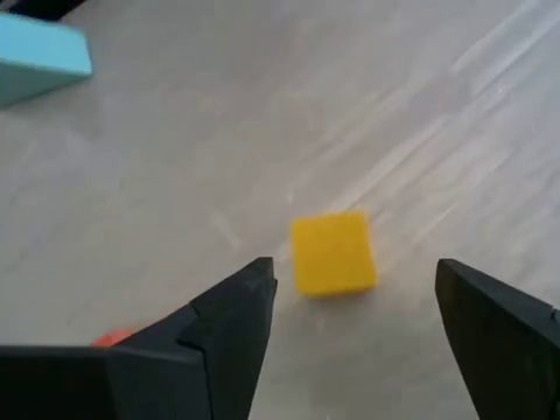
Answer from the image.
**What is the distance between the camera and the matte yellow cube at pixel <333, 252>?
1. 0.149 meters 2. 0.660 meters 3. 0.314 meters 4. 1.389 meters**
1

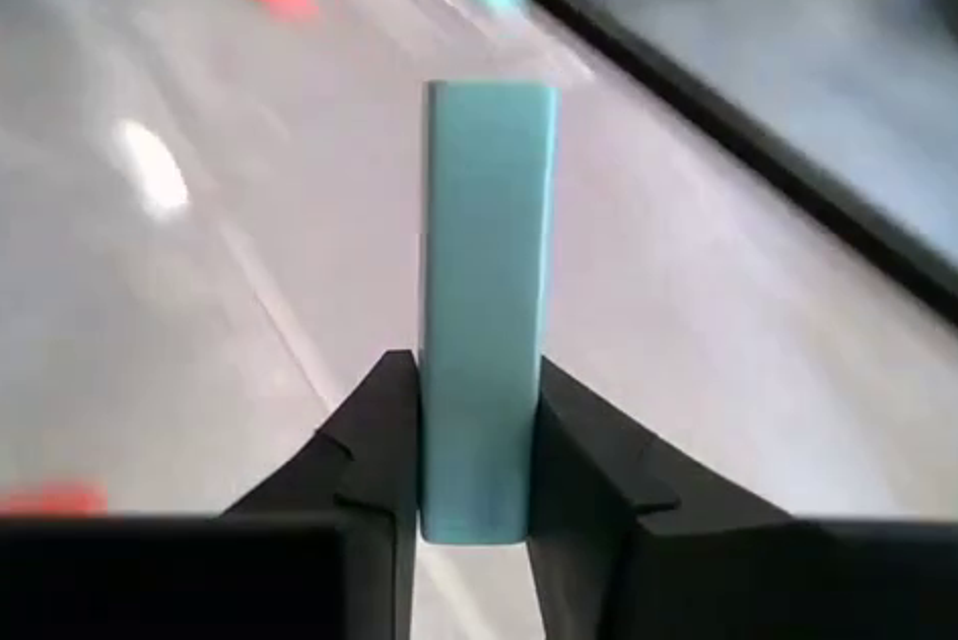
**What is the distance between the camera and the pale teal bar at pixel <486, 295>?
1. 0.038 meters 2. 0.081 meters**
2

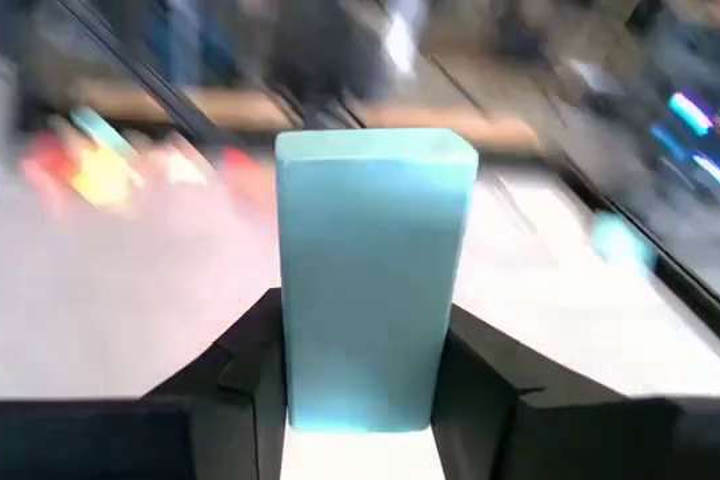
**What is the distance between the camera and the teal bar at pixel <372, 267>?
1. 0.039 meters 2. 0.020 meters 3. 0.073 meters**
3

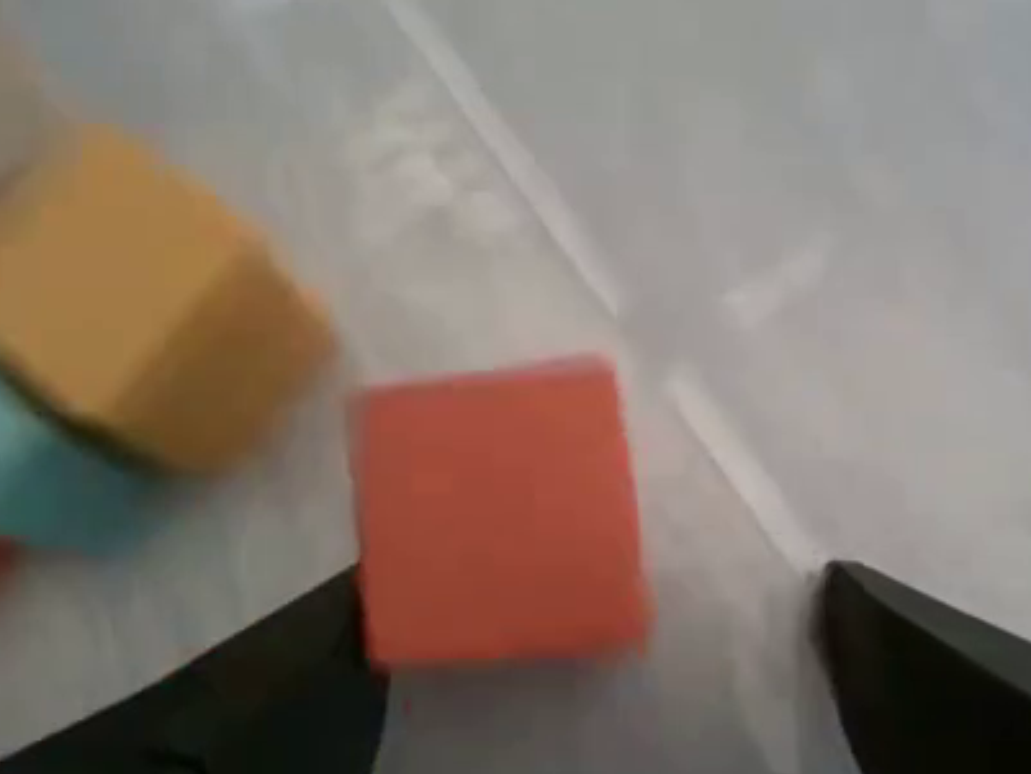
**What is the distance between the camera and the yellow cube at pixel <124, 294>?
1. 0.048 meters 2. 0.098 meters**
2

